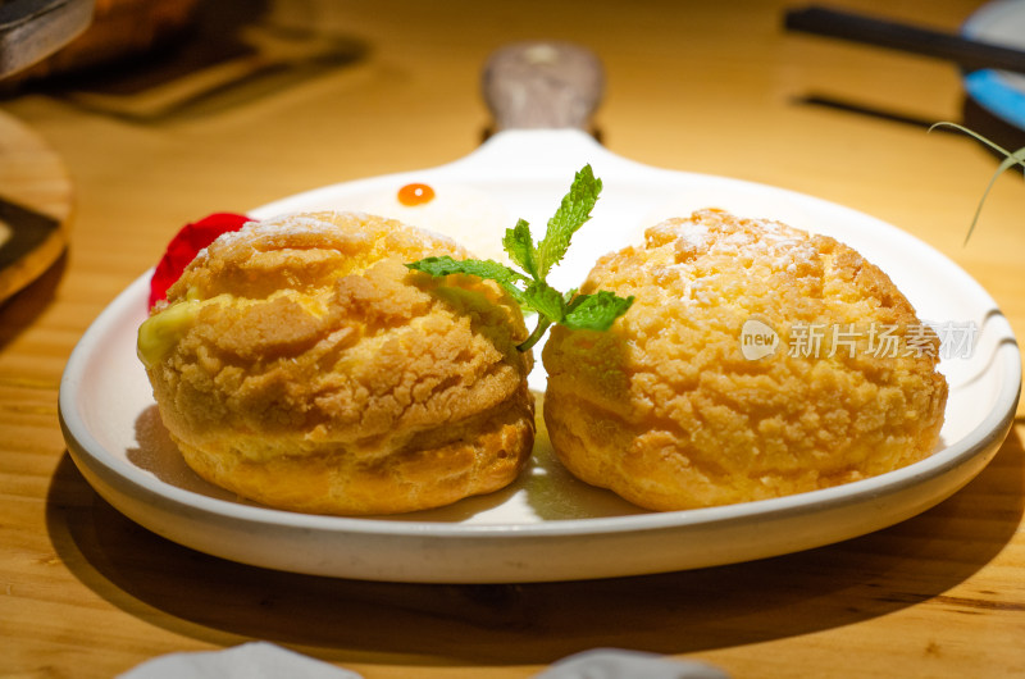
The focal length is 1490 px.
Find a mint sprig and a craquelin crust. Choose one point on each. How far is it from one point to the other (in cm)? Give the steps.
Mint sprig: at (540, 268), depth ≈ 28.1 cm
Craquelin crust: at (728, 399), depth ≈ 25.7 cm
Difference in the image plane ≈ 4.0 cm
Depth difference = 28.1 - 25.7 = 2.4 cm
Total distance = √(difference in the image plane² + depth difference²) = √(4.0² + 2.4²) = 4.7 cm
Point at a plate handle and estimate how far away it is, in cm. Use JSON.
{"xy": [542, 86], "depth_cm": 42.5}
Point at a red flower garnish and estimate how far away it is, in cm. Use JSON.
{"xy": [190, 249], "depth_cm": 32.1}
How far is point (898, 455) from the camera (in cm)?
26.1
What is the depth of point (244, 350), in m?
0.259
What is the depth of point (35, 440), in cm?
30.8
